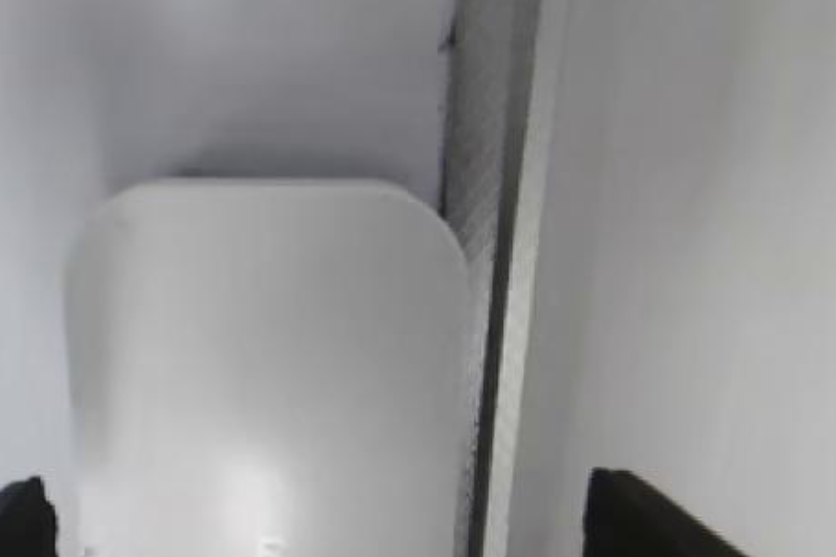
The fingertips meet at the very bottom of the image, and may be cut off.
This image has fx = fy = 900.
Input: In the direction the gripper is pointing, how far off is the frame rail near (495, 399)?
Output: 2.0 inches
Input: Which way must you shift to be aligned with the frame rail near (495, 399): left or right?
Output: Right
